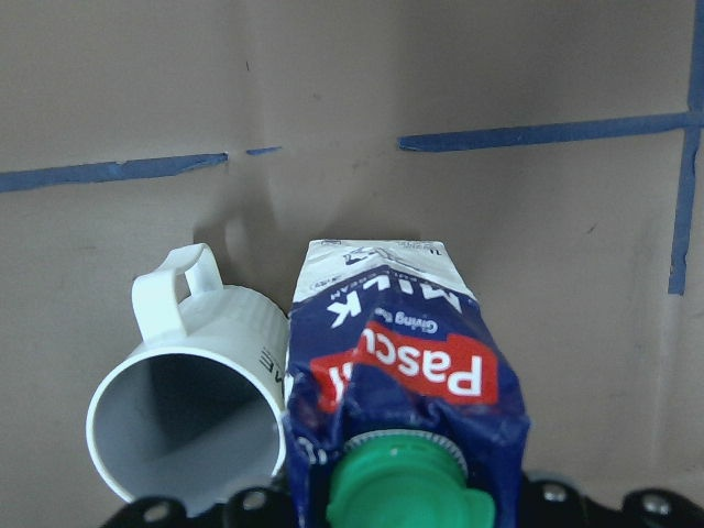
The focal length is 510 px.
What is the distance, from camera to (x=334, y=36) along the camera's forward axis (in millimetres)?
258

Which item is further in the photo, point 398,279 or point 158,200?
point 158,200

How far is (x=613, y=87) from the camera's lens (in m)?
0.273

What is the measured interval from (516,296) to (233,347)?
0.172m

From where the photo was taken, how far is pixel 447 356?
0.136m

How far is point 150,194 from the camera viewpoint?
0.904ft

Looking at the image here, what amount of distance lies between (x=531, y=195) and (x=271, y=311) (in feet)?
0.522

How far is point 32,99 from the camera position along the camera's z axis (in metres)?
0.259

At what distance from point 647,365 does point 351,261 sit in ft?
0.748

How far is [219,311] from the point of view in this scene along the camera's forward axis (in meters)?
0.246

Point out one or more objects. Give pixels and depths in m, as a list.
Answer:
- cup [188,429]: 0.262 m
- milk [403,374]: 0.131 m

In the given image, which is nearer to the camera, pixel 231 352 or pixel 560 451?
pixel 231 352

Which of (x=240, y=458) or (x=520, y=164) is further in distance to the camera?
(x=520, y=164)

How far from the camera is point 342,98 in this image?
0.875 ft

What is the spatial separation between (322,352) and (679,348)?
0.277 meters

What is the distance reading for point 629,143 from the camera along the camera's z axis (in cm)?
28.2

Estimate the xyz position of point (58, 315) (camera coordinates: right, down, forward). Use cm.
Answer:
(-16.9, 2.8, 29.2)

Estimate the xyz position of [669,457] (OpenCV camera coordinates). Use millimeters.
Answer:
(213, 129, 342)
